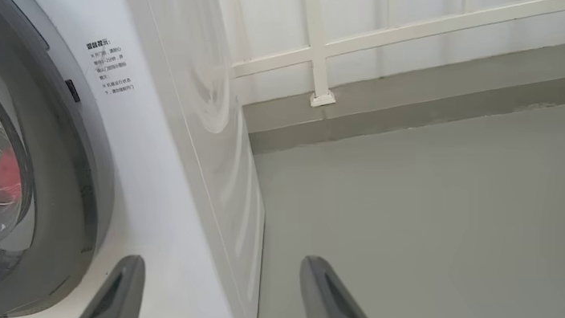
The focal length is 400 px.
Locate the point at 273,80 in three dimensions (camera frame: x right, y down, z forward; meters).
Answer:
(-0.029, -0.237, 1.251)

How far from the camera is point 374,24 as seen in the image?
46.96 inches

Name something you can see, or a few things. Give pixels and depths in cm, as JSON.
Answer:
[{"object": "white railing", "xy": [422, 29], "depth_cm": 115.1}]

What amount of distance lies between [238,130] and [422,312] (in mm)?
398

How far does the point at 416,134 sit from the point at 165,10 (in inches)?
32.32

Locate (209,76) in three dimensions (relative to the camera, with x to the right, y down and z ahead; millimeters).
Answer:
(-96, -109, 530)

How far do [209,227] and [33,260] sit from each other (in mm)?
198

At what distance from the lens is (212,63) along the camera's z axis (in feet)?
1.834

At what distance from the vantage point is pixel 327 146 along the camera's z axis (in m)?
1.112

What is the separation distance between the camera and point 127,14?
31.1cm

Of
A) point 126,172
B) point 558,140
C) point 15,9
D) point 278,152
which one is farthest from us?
point 278,152

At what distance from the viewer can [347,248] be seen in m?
0.754

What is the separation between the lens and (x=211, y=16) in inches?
23.08

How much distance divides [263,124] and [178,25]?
73.9cm

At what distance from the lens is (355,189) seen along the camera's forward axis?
91.6cm

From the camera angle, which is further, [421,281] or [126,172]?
[421,281]

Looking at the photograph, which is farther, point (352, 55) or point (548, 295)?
point (352, 55)

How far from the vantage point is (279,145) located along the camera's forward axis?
1149 mm
